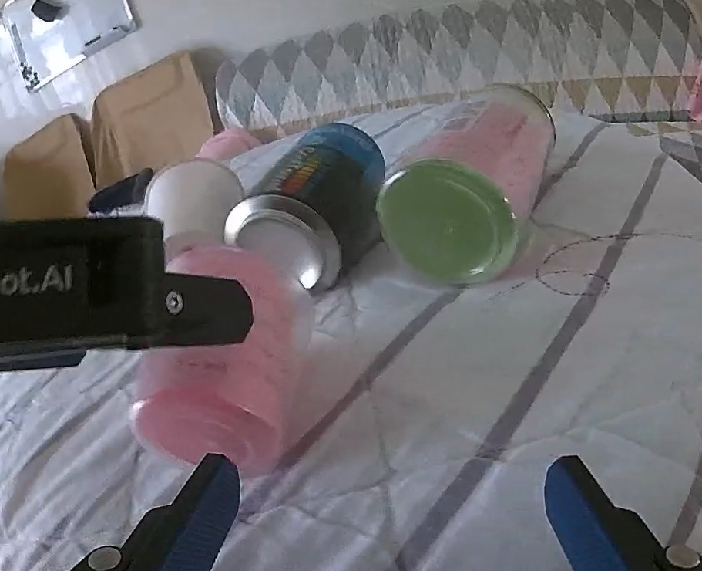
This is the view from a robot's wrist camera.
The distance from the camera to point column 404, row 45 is 122.6cm.
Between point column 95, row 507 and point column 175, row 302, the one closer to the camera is point column 175, row 302.
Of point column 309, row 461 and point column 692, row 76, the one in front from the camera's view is point column 309, row 461.
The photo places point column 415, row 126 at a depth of 42.7cm.
